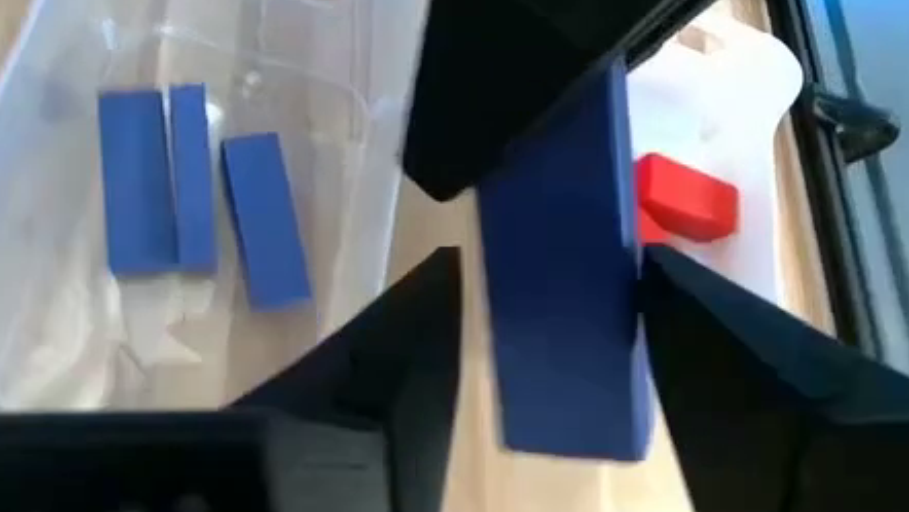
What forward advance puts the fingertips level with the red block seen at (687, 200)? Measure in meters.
0.243 m
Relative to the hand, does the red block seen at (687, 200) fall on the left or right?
right
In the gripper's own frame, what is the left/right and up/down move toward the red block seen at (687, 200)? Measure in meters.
right 0.095 m, down 0.096 m
